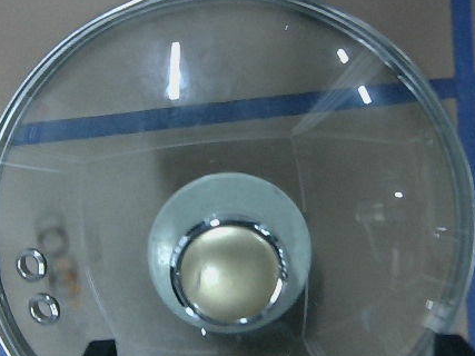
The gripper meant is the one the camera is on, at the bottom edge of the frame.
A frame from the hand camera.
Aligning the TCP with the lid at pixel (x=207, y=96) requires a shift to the left.
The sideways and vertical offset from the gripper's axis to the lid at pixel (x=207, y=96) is 2.4cm to the left and 8.1cm up.
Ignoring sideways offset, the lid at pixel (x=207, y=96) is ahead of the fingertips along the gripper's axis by 10.6cm.
